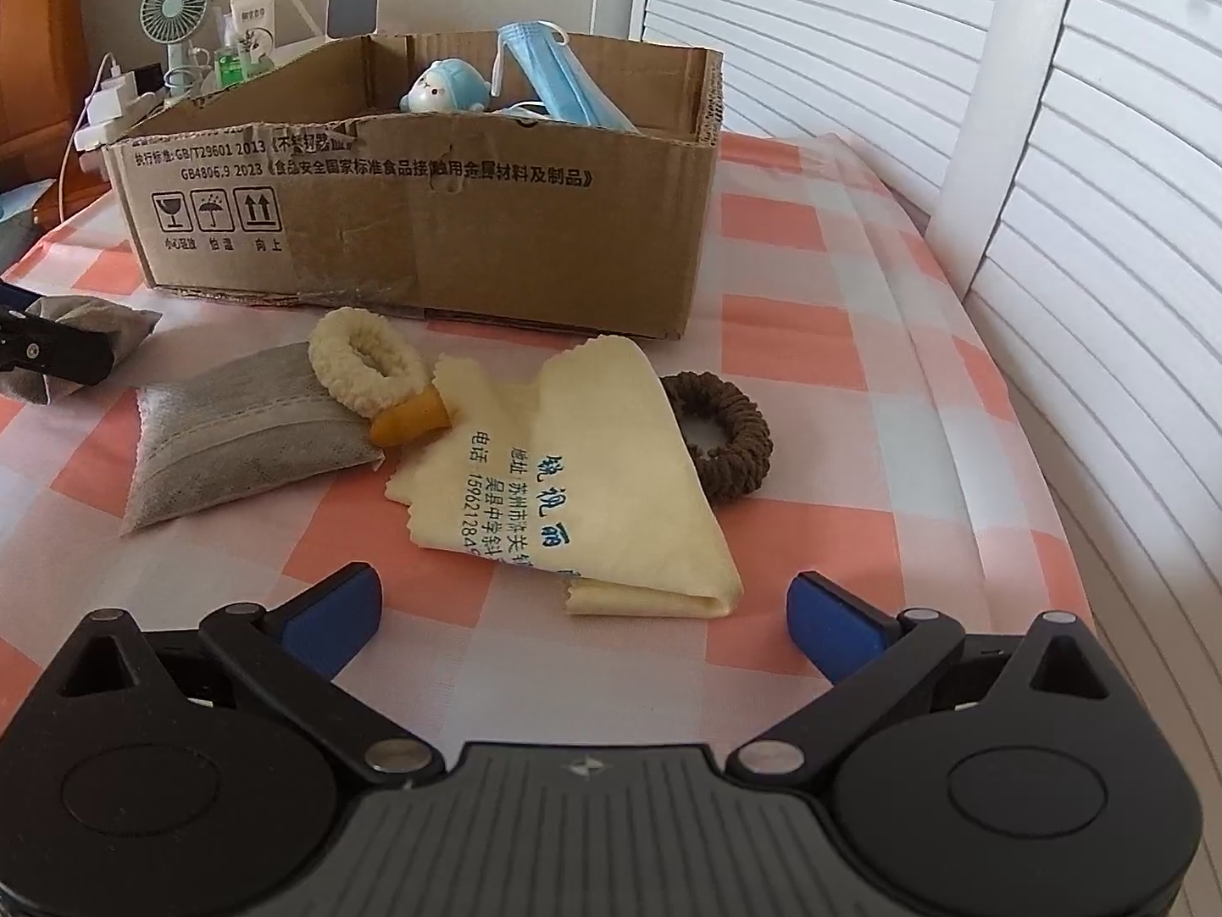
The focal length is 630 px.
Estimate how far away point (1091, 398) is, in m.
0.250
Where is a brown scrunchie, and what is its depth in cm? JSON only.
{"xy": [735, 430], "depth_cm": 18.5}
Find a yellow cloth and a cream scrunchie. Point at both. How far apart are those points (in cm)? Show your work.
Yellow cloth: pixel (582, 473), depth ~ 17.0 cm
Cream scrunchie: pixel (357, 358), depth ~ 18.1 cm
Gap across the image ~ 7.5 cm
Depth gap = 18.1 - 17.0 = 1.1 cm
Distance = sqrt(gap across the image**2 + depth gap**2) = sqrt(7.5**2 + 1.1**2) = 7.6 cm
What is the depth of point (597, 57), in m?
0.369
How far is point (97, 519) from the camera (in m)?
0.157
